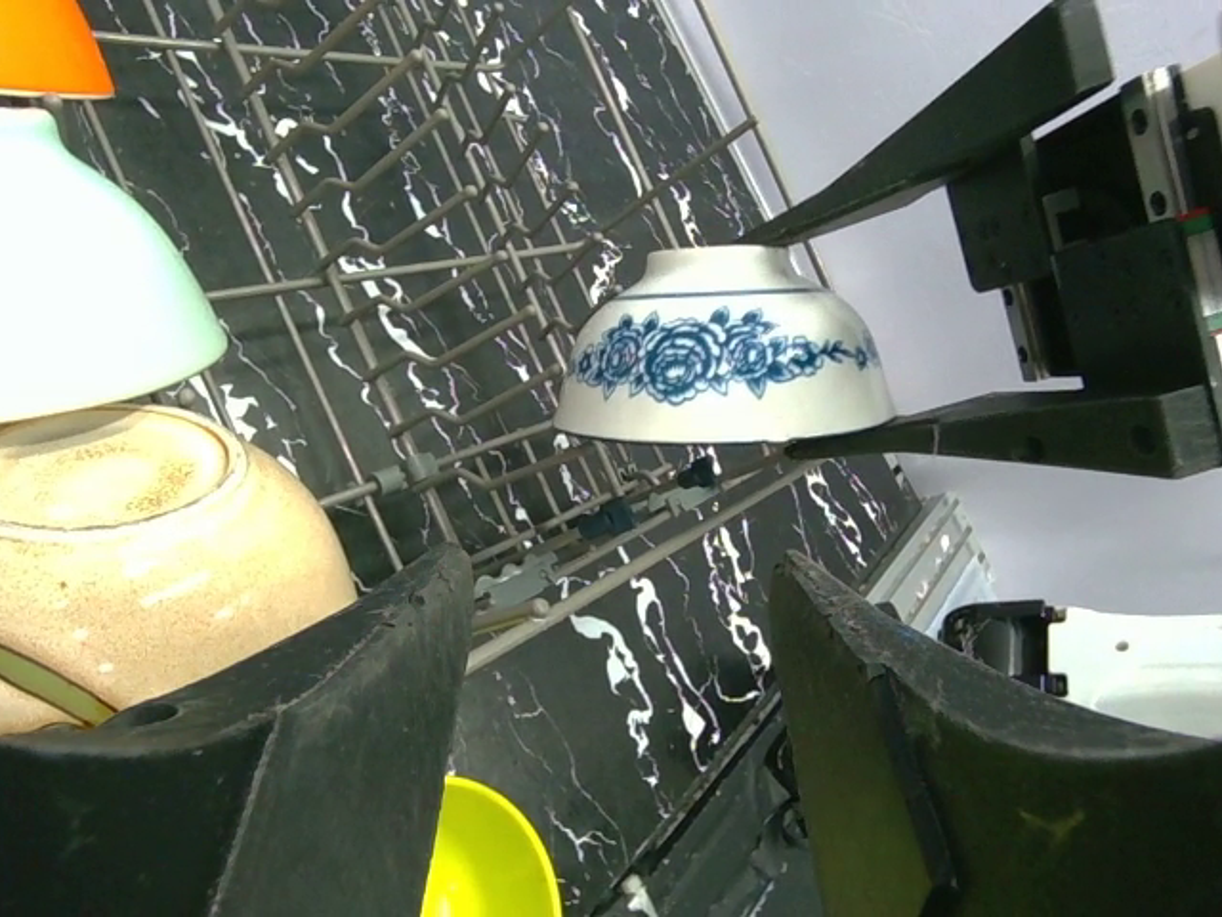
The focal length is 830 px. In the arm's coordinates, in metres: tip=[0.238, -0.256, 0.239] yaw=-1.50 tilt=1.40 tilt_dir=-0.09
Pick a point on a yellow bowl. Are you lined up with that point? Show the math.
Yellow bowl: at (491, 879)
Spot straight below the gripper: (194, 714)
Offset right in the image ~ 0.116 m
Offset up in the image ~ -0.053 m
Image right, in the arm's axes = (cos(yaw), sin(yaw)) = (cos(-1.50), sin(-1.50)) = (0.071, -0.997)
Image up, in the arm's axes = (-sin(yaw), cos(yaw)) = (0.997, 0.071)
Move = offset right * image right + offset up * image up = 0.116 * (0.071, -0.997) + (-0.053) * (0.997, 0.071) = (-0.045, -0.119) m
Goal = tip + move = (0.238, -0.256) + (-0.045, -0.119) = (0.193, -0.375) m
Distance to move = sqrt((-0.045)**2 + (-0.119)**2) = 0.127 m
Lined up (within 0.02 m)? 0.127 >= 0.02, so no
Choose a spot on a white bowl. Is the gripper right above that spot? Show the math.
White bowl: at (23, 310)
Spot straight below the gripper: (194, 714)
Offset right in the image ~ -0.092 m
Offset up in the image ~ 0.062 m
Image right, in the arm's axes = (cos(yaw), sin(yaw)) = (cos(-1.50), sin(-1.50)) = (0.071, -0.997)
Image up, in the arm's axes = (-sin(yaw), cos(yaw)) = (0.997, 0.071)
Move = offset right * image right + offset up * image up = -0.092 * (0.071, -0.997) + 0.062 * (0.997, 0.071) = (0.055, 0.096) m
Goal = tip + move = (0.238, -0.256) + (0.055, 0.096) = (0.293, -0.160) m
Distance to move = sqrt(0.055**2 + 0.096**2) = 0.111 m
Lined up (within 0.02 m)? 0.111 >= 0.02, so no
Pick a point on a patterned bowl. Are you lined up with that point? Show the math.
Patterned bowl: at (726, 354)
Spot straight below the gripper: (194, 714)
Offset right in the image ~ 0.062 m
Offset up in the image ~ 0.085 m
Image right, in the arm's axes = (cos(yaw), sin(yaw)) = (cos(-1.50), sin(-1.50)) = (0.071, -0.997)
Image up, in the arm's axes = (-sin(yaw), cos(yaw)) = (0.997, 0.071)
Move = offset right * image right + offset up * image up = 0.062 * (0.071, -0.997) + 0.085 * (0.997, 0.071) = (0.089, -0.056) m
Goal = tip + move = (0.238, -0.256) + (0.089, -0.056) = (0.327, -0.312) m
Distance to move = sqrt(0.089**2 + (-0.056)**2) = 0.105 m
Lined up (within 0.02 m)? 0.105 >= 0.02, so no
